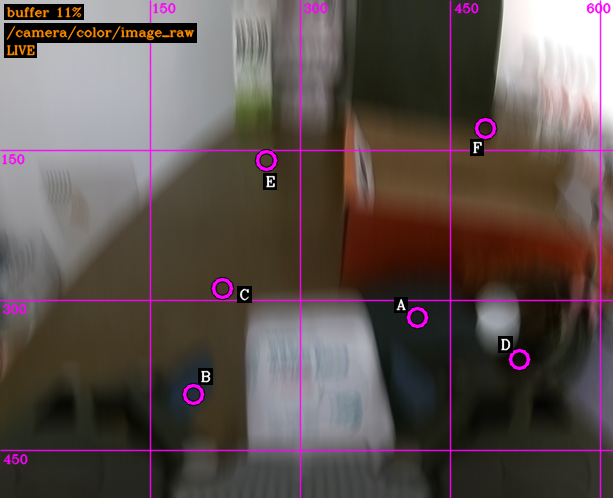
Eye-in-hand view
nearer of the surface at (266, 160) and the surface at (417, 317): the surface at (417, 317)
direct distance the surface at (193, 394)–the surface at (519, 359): 19.5 cm
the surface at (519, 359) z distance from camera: 18.7 cm
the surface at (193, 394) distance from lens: 11.5 cm
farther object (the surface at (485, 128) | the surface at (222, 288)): the surface at (485, 128)
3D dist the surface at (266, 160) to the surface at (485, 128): 42.7 cm
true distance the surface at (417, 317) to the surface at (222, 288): 14.5 cm
